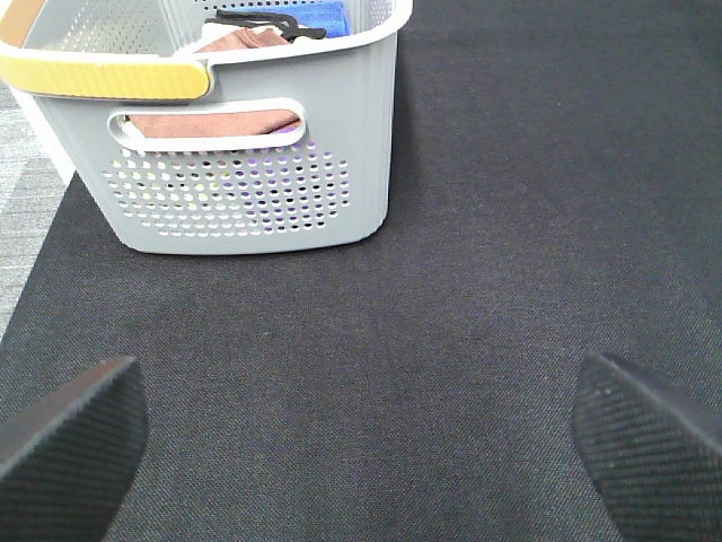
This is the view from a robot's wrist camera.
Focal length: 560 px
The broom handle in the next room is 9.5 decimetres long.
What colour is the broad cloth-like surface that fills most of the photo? The surface is black.
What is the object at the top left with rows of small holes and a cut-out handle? A laundry basket
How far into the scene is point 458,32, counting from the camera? That's 64.4 cm.
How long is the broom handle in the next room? The broom handle is 9.5 decimetres long.
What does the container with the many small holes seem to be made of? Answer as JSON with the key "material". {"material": "plastic"}
